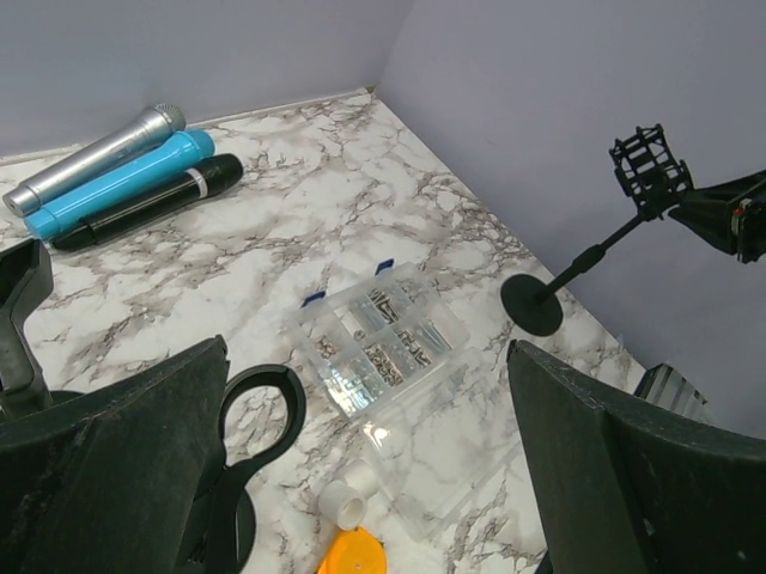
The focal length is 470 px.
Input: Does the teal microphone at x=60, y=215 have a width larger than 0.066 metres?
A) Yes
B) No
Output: B
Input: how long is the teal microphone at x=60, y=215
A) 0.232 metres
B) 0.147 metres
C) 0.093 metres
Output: A
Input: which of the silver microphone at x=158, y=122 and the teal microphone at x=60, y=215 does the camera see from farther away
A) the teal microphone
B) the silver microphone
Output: B
